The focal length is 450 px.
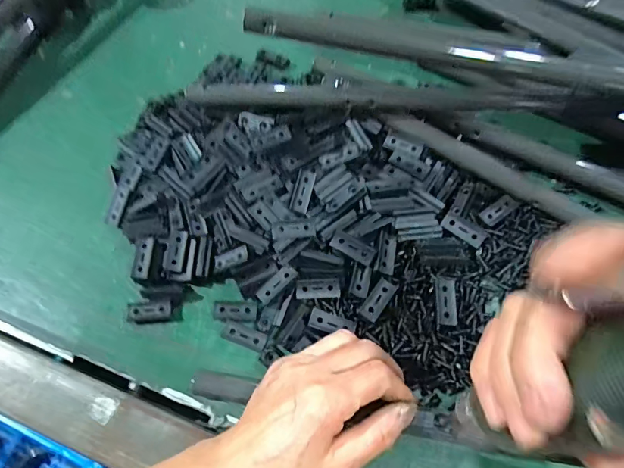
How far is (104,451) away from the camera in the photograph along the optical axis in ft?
1.004

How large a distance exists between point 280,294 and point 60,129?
0.954ft

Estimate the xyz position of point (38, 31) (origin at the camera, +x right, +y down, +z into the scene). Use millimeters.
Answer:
(-304, -225, 481)

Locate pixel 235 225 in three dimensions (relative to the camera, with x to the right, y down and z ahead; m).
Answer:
(-0.064, -0.007, 0.365)

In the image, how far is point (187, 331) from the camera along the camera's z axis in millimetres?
348

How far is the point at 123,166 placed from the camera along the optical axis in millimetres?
400

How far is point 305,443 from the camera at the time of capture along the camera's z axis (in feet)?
0.795

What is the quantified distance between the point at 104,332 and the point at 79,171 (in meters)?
0.164

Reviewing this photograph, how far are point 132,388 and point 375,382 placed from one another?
0.195 meters

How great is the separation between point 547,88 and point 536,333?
1.138 feet

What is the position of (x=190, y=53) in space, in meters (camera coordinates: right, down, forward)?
(-0.132, -0.196, 0.479)

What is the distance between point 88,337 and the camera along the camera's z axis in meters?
0.346

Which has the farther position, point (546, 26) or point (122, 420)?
point (546, 26)

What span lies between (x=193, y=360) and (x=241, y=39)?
1.137 ft

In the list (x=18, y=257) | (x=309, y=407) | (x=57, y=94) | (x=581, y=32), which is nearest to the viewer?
(x=309, y=407)

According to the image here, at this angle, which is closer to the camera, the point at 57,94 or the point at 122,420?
the point at 122,420

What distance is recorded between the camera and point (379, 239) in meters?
0.355

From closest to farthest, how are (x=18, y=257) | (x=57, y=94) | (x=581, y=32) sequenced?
(x=18, y=257), (x=581, y=32), (x=57, y=94)

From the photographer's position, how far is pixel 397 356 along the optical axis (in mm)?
328

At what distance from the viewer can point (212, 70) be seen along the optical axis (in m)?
0.449

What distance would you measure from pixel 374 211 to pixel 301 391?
16.2 centimetres

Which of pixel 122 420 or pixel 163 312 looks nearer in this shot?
pixel 122 420

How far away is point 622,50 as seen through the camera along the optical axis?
40.2 cm
